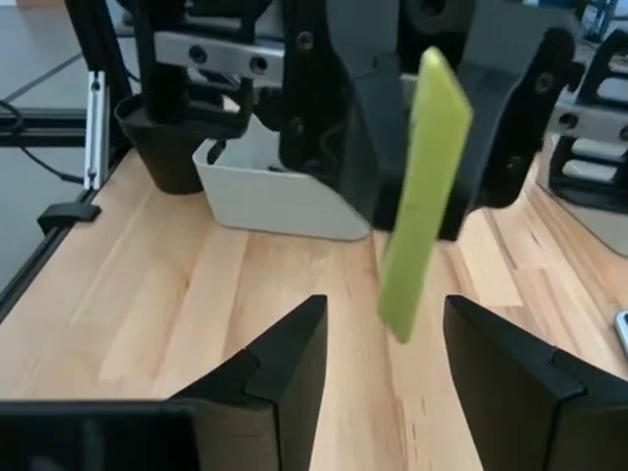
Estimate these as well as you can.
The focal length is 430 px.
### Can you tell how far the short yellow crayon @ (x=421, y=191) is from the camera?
6.6 centimetres

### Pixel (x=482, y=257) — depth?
43.9 centimetres

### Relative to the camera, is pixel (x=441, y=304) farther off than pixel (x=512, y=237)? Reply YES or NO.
NO

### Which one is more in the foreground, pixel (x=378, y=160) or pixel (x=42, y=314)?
pixel (x=378, y=160)

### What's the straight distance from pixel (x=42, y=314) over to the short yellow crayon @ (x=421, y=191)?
42.7 centimetres

